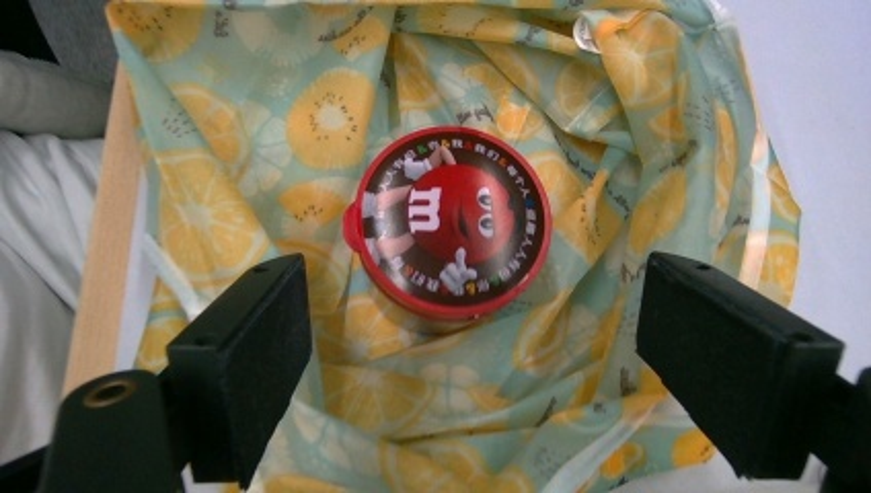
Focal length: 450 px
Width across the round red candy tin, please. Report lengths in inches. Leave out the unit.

2.5

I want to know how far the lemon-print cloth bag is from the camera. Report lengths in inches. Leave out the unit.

6.8

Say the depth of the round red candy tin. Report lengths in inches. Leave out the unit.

5.6

